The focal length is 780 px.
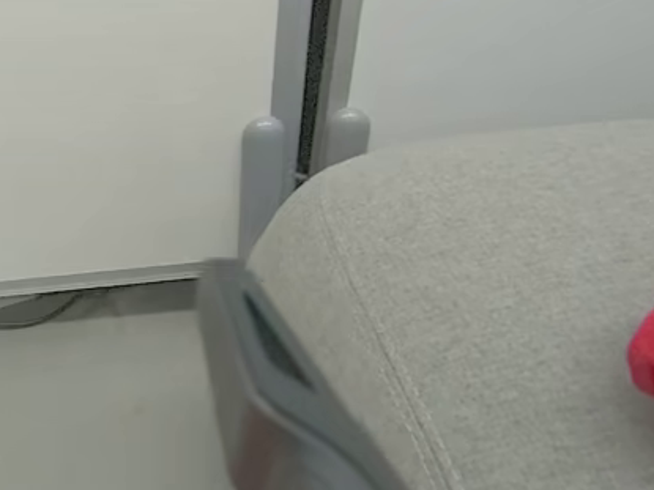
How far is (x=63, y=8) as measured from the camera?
24.12 inches

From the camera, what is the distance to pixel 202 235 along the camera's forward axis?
31.15 inches

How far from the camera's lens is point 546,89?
0.816 m

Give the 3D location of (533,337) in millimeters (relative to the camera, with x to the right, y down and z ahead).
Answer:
(76, 36, 341)

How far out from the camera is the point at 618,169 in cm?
45.1

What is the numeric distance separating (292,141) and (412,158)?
0.994 ft

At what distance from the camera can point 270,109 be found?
2.415 feet

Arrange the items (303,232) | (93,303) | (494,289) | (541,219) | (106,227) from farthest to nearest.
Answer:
(93,303), (106,227), (303,232), (541,219), (494,289)

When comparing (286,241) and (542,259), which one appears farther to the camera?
(286,241)

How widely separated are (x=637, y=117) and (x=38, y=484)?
664mm

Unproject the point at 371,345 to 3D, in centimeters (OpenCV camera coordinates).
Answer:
(1.7, 4.4, 36.1)

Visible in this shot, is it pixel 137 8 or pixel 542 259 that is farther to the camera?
pixel 137 8

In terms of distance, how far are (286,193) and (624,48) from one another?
324 millimetres

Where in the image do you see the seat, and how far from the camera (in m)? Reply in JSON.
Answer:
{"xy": [547, 308], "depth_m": 0.354}

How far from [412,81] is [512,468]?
524 millimetres

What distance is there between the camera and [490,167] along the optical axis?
45.4 cm

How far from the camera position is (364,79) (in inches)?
29.64

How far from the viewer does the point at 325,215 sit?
1.472ft
